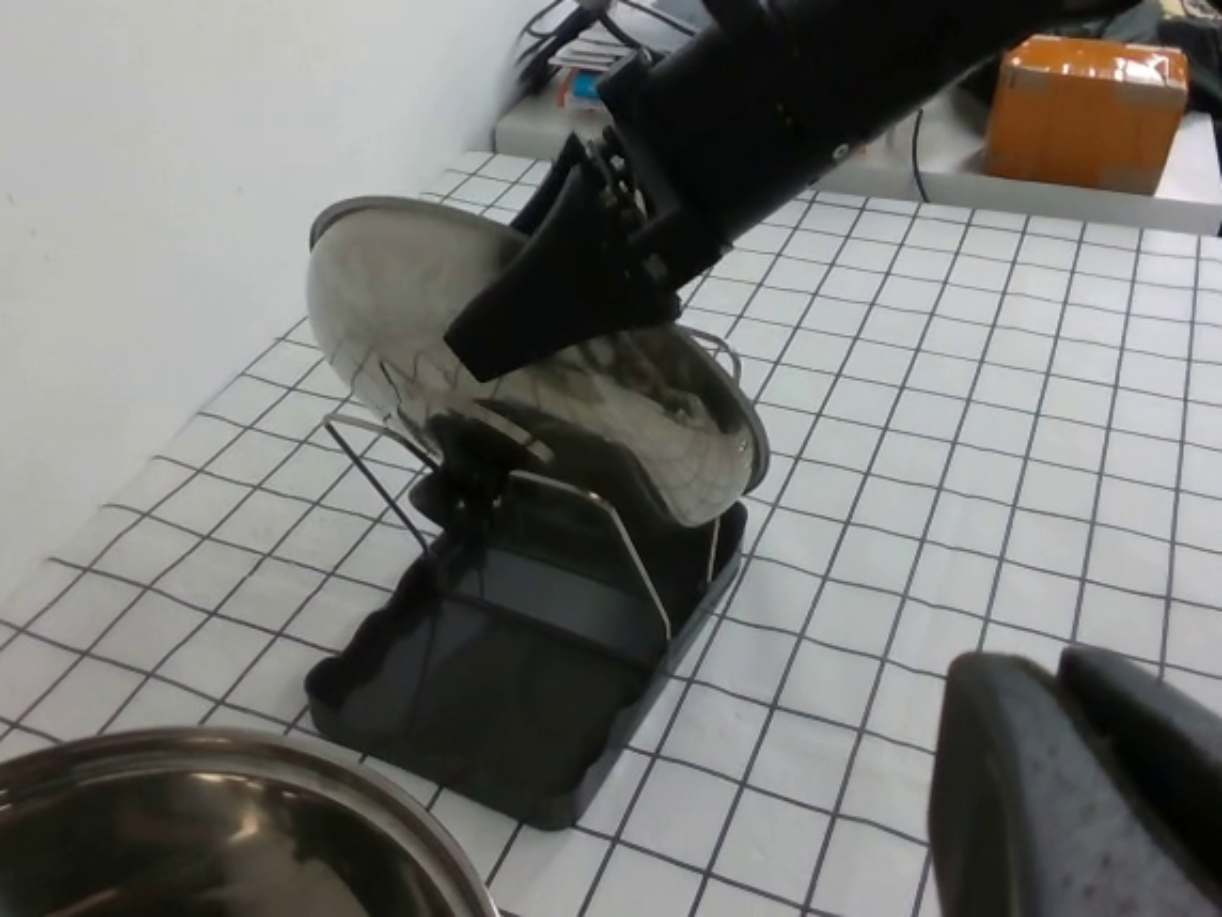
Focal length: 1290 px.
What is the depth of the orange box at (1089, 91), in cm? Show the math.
True span ≈ 11.1 cm
Edge pixels: (1079, 185), (1096, 40)
Apparent span = √((1096 - 1079)² + (185 - 40)²) = 146 px
Distance from the camera = focal length × true span / apparent span = 1290 × 11.1 / 146 = 98.1 cm
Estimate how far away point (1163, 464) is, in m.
0.735
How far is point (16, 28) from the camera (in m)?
0.608
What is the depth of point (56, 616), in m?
0.683
